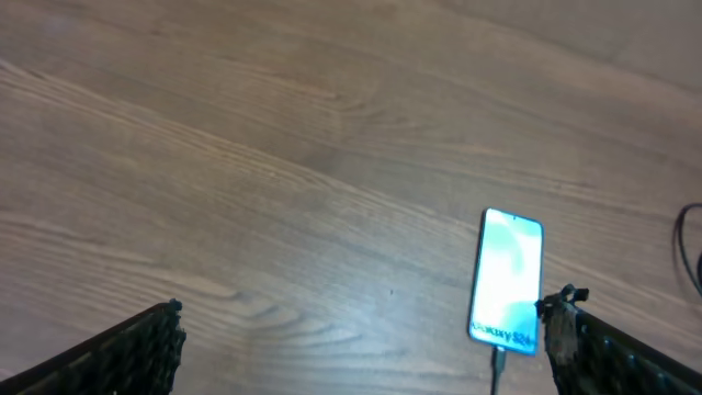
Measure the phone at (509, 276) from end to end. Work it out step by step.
True size ≈ 15.4 cm
Edges: (501, 345), (517, 216)
Size in the image = √((517 − 501)² + (345 − 216)²) = 130 px
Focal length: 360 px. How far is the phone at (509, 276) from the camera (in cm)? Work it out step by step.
Depth = focal length × true size ÷ size in the image = 360 × 15.4 ÷ 130 = 42.6 cm
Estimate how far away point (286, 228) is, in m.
0.40
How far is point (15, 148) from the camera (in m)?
0.40
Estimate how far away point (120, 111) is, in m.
0.43
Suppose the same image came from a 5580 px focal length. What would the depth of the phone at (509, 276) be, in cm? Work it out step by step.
Depth = focal length × true size ÷ size in the image = 5580 × 15.4 ÷ 130 = 661.0 cm
